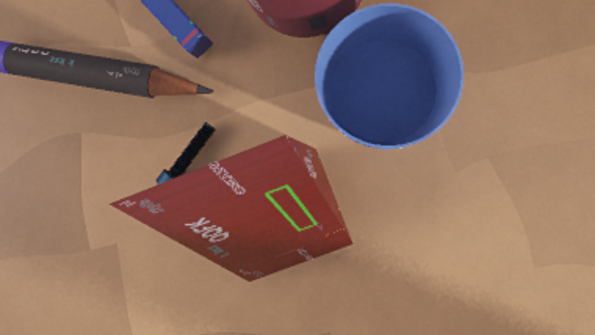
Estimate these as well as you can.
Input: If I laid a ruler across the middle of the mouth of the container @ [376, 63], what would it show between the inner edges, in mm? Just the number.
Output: 61
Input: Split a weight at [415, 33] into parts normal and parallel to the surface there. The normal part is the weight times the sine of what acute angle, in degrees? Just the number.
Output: 5
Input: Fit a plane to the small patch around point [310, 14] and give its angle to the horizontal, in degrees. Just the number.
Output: 90
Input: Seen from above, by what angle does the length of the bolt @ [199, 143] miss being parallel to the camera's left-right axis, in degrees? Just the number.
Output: 53
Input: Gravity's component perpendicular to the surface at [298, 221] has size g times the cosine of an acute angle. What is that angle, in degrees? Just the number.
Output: 68
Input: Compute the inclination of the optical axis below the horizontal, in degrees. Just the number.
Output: 84
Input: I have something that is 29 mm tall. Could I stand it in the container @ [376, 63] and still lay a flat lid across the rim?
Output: Yes.
